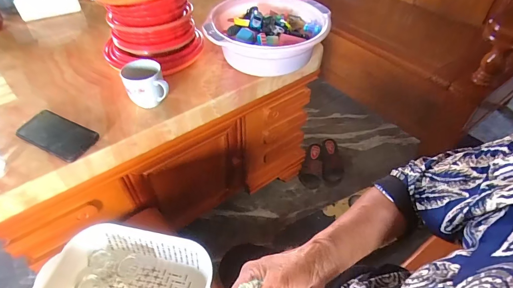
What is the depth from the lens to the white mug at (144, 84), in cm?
64.8
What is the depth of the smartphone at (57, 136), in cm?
59.5
